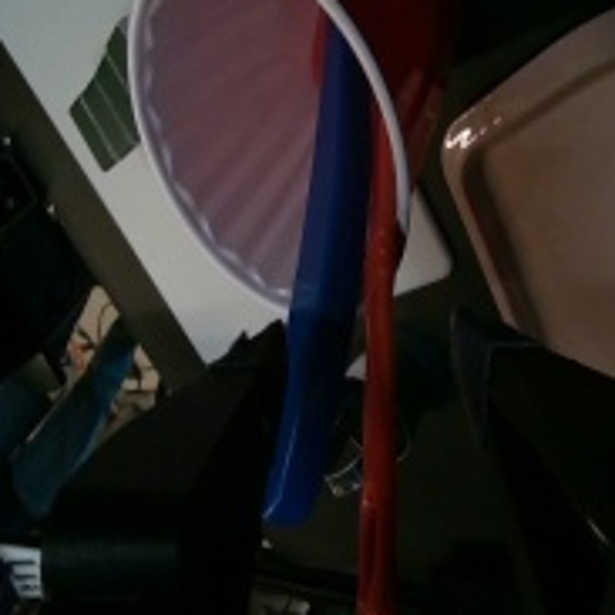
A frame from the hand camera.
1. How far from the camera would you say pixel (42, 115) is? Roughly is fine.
43 cm
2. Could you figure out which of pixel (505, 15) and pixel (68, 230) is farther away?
pixel (68, 230)
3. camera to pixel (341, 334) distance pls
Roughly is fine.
16 cm
